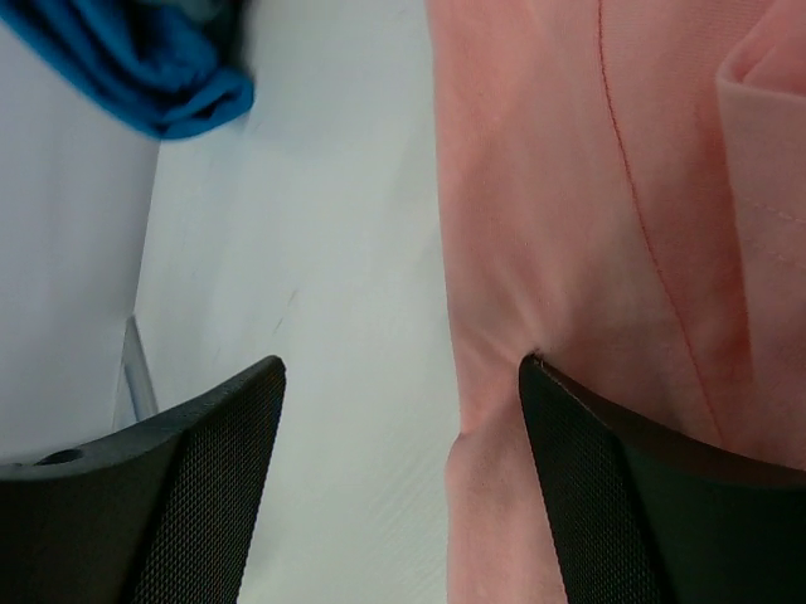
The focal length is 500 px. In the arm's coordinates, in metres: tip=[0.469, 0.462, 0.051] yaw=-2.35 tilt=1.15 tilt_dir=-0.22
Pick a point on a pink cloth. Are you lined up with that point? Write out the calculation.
Pink cloth: pixel (592, 189)
Going straight down, the gripper lands at: (467, 353)
Error right in the picture ~ 0.047 m
Error up in the picture ~ 0.046 m
Picture right, in the arm's axes = (cos(yaw), sin(yaw)) = (cos(-2.35), sin(-2.35)) = (-0.703, -0.711)
Picture up, in the arm's axes = (-sin(yaw), cos(yaw)) = (0.711, -0.703)
Move = error right * picture right + error up * picture up = 0.047 * (-0.703, -0.711) + 0.046 * (0.711, -0.703) = (0.000, -0.066) m
Goal = tip + move = (0.469, 0.462) + (0.000, -0.066) = (0.469, 0.396) m
Distance to move = sqrt(0.000**2 + (-0.066)**2) = 0.066 m
Lined up (within 0.02 m)? 0.066 >= 0.02, so no
